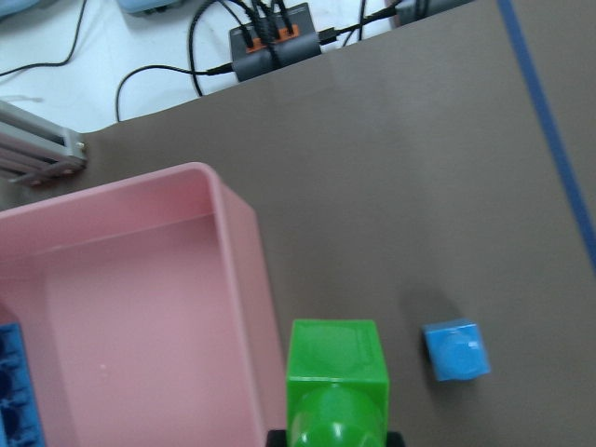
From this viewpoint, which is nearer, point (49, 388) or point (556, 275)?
point (556, 275)

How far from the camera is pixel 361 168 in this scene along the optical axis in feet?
1.11

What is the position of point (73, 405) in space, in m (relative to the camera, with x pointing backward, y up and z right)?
(-0.365, -0.156, -0.192)

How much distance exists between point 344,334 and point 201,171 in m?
0.15

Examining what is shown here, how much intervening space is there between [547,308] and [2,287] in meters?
0.46

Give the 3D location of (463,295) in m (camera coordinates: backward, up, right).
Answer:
(-0.311, -0.053, 0.119)

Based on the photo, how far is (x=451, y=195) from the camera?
32.2 centimetres

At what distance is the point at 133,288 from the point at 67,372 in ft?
0.31

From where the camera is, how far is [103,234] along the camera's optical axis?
368mm

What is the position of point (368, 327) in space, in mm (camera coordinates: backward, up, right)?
(-153, -38, 25)

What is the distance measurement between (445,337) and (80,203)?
0.25 m

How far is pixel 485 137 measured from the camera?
1.055ft

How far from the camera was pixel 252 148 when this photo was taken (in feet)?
1.18

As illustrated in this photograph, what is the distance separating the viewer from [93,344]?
0.37 metres

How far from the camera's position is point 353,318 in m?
0.33

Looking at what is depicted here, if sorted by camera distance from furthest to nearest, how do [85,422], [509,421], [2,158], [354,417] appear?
[85,422] → [2,158] → [509,421] → [354,417]

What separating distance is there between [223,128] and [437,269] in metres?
0.21

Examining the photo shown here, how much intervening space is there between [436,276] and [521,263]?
0.06 meters

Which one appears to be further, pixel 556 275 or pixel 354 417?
pixel 556 275

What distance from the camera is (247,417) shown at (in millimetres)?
334

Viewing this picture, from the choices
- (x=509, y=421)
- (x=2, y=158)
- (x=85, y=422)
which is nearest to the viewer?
(x=509, y=421)

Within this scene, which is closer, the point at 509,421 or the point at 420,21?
the point at 509,421

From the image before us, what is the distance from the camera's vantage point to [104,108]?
522 millimetres
